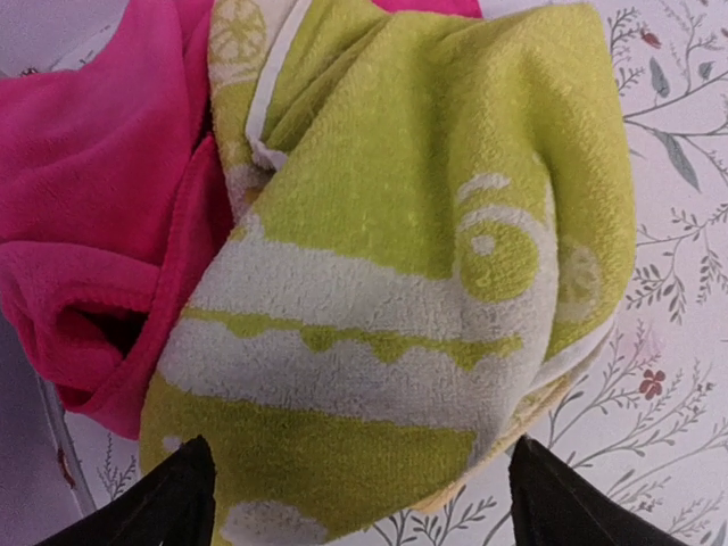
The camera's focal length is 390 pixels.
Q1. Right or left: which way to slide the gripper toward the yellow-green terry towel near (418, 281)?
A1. right

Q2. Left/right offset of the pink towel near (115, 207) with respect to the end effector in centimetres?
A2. 8.4 cm to the left

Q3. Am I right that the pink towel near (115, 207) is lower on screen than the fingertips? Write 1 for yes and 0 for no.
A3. 0

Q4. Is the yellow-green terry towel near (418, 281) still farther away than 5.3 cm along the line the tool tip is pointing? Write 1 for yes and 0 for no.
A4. 0

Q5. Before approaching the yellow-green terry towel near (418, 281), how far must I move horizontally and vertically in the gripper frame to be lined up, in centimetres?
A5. 1.7 cm to the right, then 3.4 cm up

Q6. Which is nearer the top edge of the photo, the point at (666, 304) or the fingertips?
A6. the point at (666, 304)

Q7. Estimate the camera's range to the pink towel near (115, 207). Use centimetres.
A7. 11.3 cm

